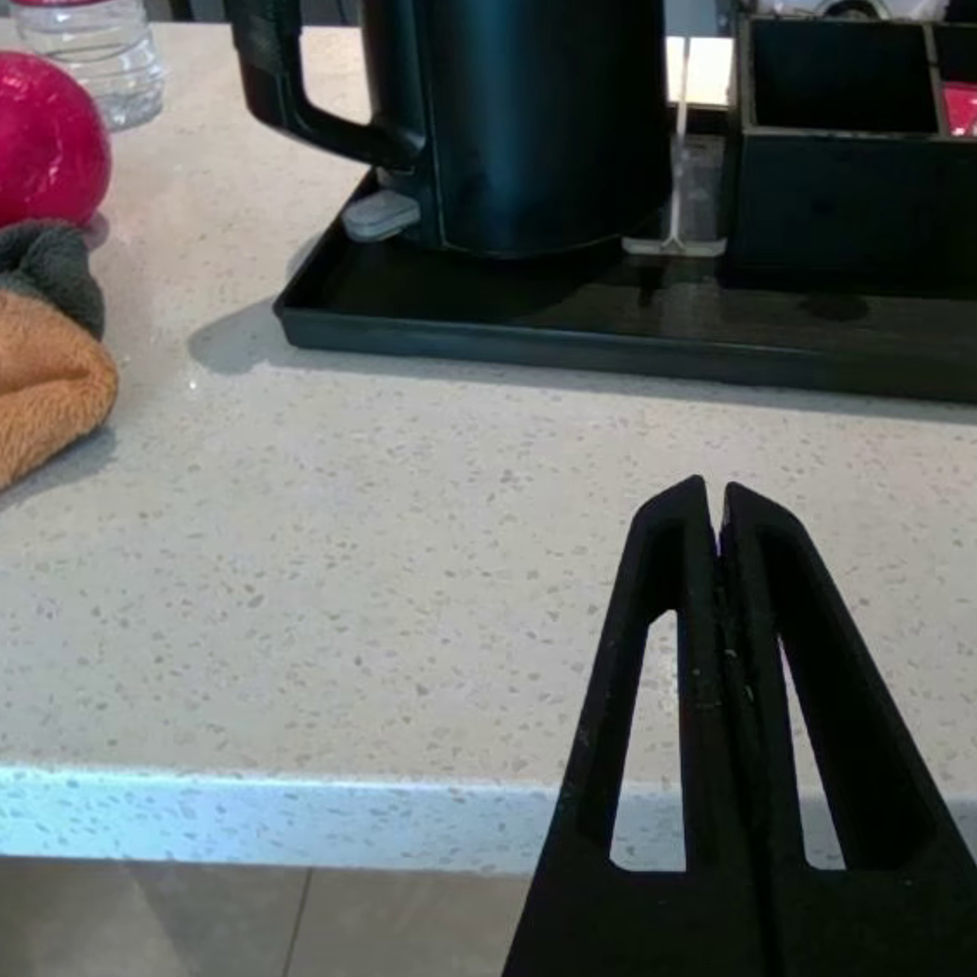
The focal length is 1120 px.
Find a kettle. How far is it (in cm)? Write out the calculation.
Position in the image: (530, 99)
Endpoints: (246, 101), (666, 101)
Size in the image = 666 − 246 = 420 px
Physical size ≈ 16.7 cm
Depth = focal length × physical size / size in the image = 1120 × 16.7 / 420 = 44.5 cm
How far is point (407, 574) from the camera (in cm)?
34.9
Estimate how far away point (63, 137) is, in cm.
46.2
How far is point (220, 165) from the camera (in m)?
0.567
